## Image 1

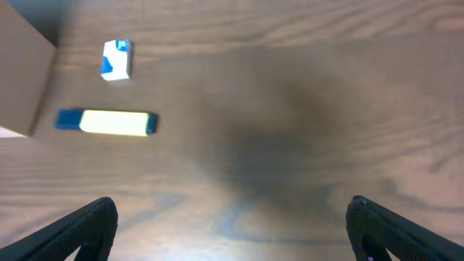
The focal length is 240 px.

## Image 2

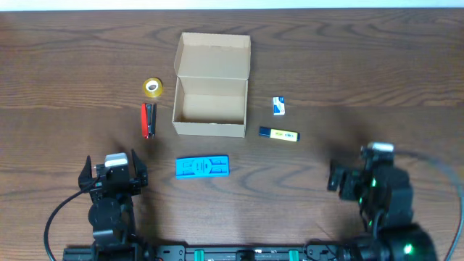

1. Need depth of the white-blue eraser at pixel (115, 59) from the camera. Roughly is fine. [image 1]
around 30 centimetres
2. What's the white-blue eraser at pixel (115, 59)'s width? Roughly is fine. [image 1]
around 4 centimetres
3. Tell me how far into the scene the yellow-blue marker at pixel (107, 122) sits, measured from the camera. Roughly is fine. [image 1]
around 27 centimetres
